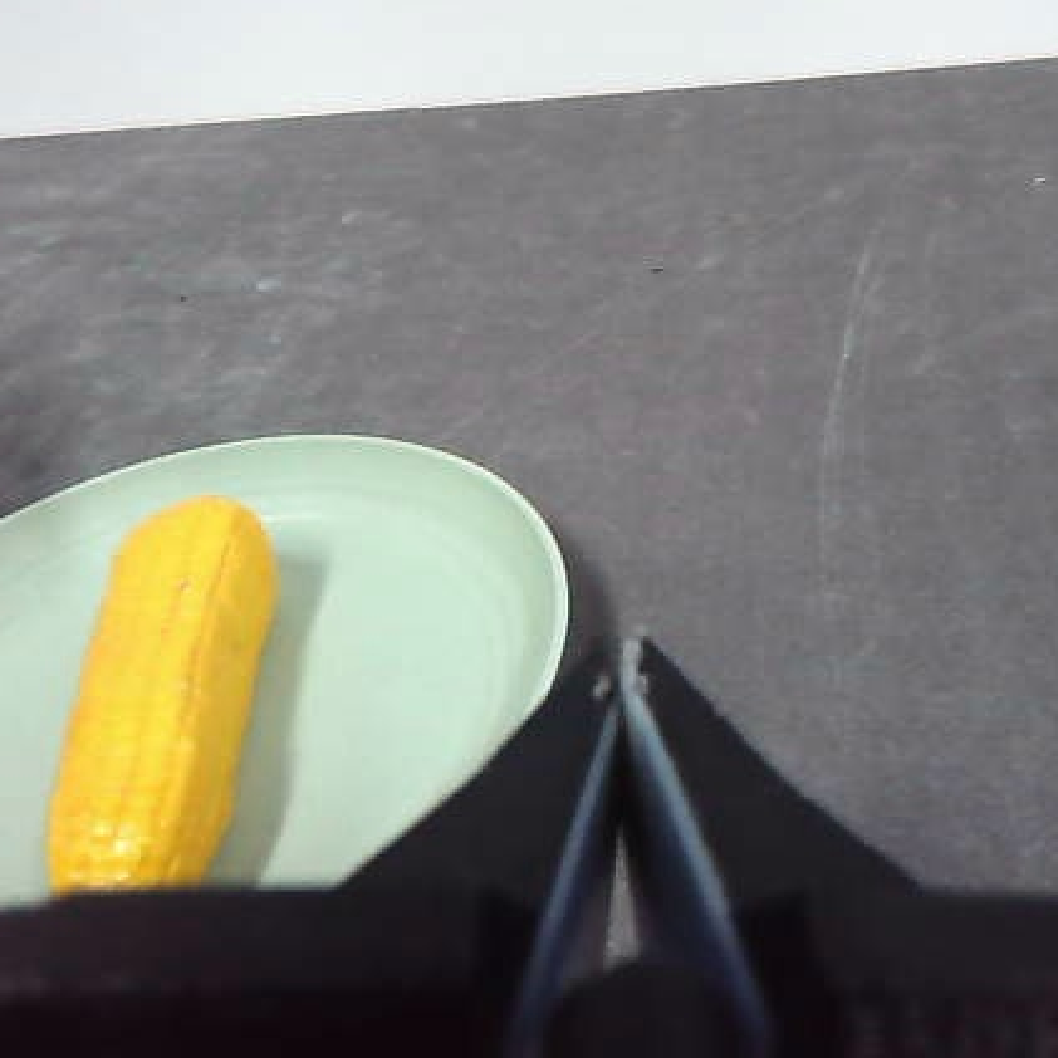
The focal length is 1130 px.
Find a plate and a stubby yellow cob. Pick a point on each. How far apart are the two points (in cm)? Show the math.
Plate: at (420, 619), depth ≈ 32.2 cm
Stubby yellow cob: at (141, 805), depth ≈ 23.7 cm
Offset across the image ≈ 5.0 cm
Depth offset = 32.2 - 23.7 = 8.5 cm
Total distance = √(offset across the image² + depth offset²) = √(5.0² + 8.5²) = 9.9 cm
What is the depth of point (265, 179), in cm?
67.8
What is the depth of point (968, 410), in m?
0.393
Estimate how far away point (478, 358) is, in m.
0.464
